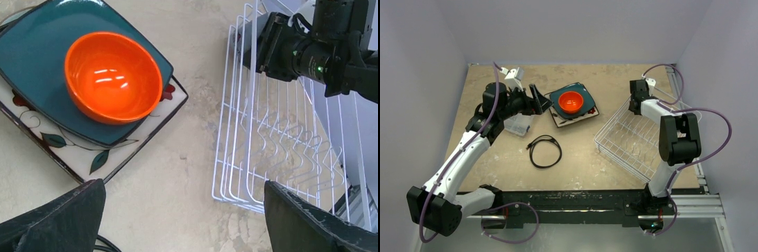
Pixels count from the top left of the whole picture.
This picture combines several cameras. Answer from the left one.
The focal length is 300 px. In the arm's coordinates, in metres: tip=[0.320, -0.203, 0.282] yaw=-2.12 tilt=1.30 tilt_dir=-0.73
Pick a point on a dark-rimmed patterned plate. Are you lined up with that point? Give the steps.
Dark-rimmed patterned plate: at (74, 156)
Going straight down, the gripper lands at: (64, 231)
Offset right in the image ≈ -0.012 m (measured in the arm's xy plane; from this camera angle, the point appears right of the landing spot)
Offset up in the image ≈ 0.078 m
Image right, in the arm's axes = (cos(yaw), sin(yaw)) = (cos(-2.12), sin(-2.12)) = (-0.522, -0.853)
Image up, in the arm's axes = (-sin(yaw), cos(yaw)) = (0.853, -0.522)
Move = offset right · image right + offset up · image up = -0.012 · (-0.522, -0.853) + 0.078 · (0.853, -0.522) = (0.073, -0.030) m
Target = tip + move = (0.320, -0.203) + (0.073, -0.030) = (0.393, -0.233) m
Length of the move = √(0.073² + (-0.030)²) = 0.079 m
Lined up (within 0.02 m)? 0.079 ≥ 0.02, so no
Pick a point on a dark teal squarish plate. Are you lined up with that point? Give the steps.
Dark teal squarish plate: at (33, 51)
Going straight down, the gripper lands at: (64, 231)
Offset right in the image ≈ -0.079 m
Offset up in the image ≈ 0.188 m
Image right, in the arm's axes = (cos(yaw), sin(yaw)) = (cos(-2.12), sin(-2.12)) = (-0.522, -0.853)
Image up, in the arm's axes = (-sin(yaw), cos(yaw)) = (0.853, -0.522)
Move = offset right · image right + offset up · image up = -0.079 · (-0.522, -0.853) + 0.188 · (0.853, -0.522) = (0.202, -0.031) m
Target = tip + move = (0.320, -0.203) + (0.202, -0.031) = (0.522, -0.234) m
Length of the move = √(0.202² + (-0.031)²) = 0.204 m
Lined up (within 0.02 m)? 0.204 ≥ 0.02, so no
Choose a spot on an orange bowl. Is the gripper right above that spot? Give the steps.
Orange bowl: at (112, 76)
Going straight down, the gripper lands at: (64, 231)
Offset right in the image ≈ 0.009 m
Offset up in the image ≈ 0.173 m
Image right, in the arm's axes = (cos(yaw), sin(yaw)) = (cos(-2.12), sin(-2.12)) = (-0.522, -0.853)
Image up, in the arm's axes = (-sin(yaw), cos(yaw)) = (0.853, -0.522)
Move = offset right · image right + offset up · image up = 0.009 · (-0.522, -0.853) + 0.173 · (0.853, -0.522) = (0.143, -0.098) m
Target = tip + move = (0.320, -0.203) + (0.143, -0.098) = (0.463, -0.301) m
Length of the move = √(0.143² + (-0.098)²) = 0.173 m
Lined up (within 0.02 m)? 0.173 ≥ 0.02, so no
